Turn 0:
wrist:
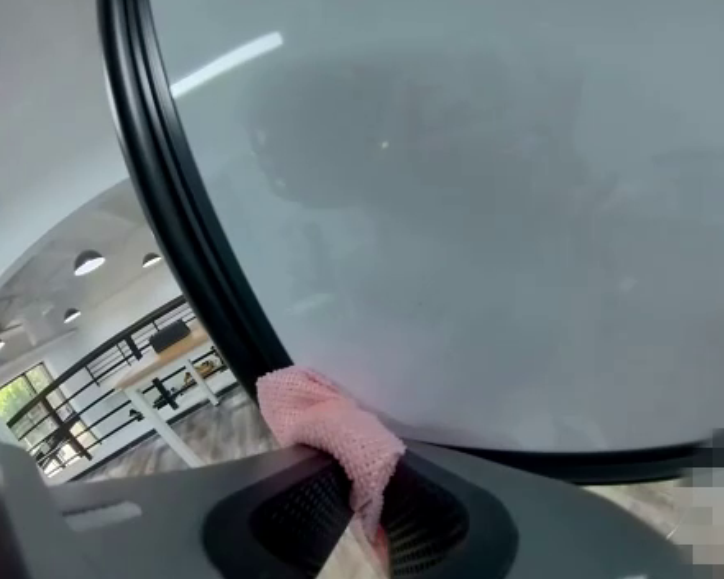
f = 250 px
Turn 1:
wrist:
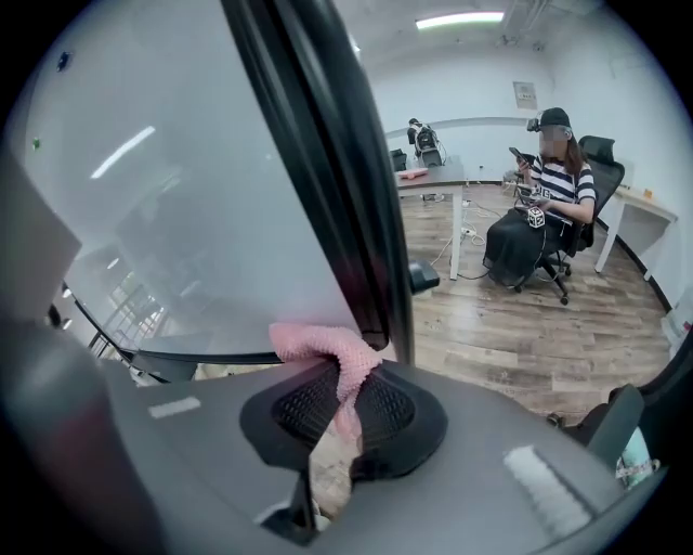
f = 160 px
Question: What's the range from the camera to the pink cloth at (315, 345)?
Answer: Roughly 95 millimeters.

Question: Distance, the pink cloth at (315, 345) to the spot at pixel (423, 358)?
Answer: That's roughly 910 millimeters.

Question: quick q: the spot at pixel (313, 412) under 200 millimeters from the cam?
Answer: yes

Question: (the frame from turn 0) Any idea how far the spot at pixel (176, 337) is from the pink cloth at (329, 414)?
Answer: It's about 1504 millimeters.

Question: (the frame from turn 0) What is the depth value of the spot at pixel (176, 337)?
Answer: Estimated at 1180 millimeters.

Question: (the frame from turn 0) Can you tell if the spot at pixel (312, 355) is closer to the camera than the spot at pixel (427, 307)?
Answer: no

